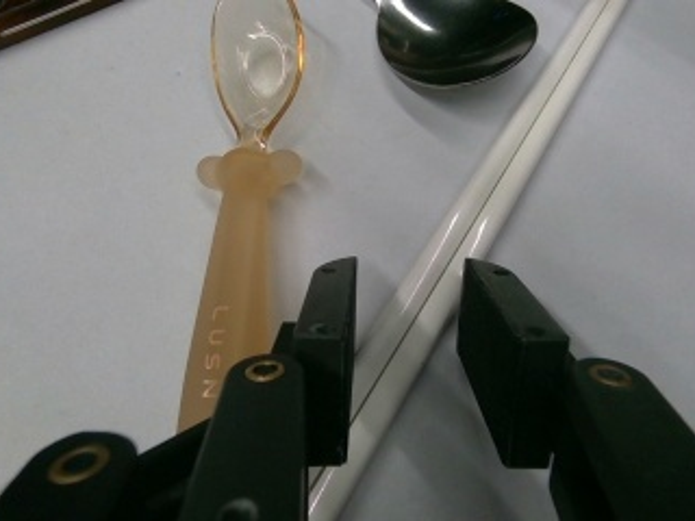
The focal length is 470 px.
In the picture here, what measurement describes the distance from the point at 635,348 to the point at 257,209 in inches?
3.66

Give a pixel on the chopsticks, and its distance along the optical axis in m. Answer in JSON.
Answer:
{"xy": [520, 140], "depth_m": 0.124}

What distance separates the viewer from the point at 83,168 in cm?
13.5

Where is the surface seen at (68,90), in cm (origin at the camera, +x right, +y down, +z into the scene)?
(-8.5, -5.2, 14.6)

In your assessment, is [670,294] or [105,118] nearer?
[670,294]

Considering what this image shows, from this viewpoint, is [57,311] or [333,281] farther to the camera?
[57,311]

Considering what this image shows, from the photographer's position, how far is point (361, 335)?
111 mm

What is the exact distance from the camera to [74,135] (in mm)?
139

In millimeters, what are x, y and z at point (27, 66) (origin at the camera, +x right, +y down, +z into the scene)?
(-101, -61, 151)

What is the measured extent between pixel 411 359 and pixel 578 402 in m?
0.050

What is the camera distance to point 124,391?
0.366ft

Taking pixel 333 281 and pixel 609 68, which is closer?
pixel 333 281

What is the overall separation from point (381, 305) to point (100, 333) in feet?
0.226

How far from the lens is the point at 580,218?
0.378 ft

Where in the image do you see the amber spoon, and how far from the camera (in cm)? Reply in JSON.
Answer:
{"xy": [239, 237], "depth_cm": 11.2}

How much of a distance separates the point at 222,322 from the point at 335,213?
0.040 meters

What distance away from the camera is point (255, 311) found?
10.6 cm

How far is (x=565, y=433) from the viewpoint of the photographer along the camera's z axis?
0.206 feet

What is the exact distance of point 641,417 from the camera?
0.056 meters
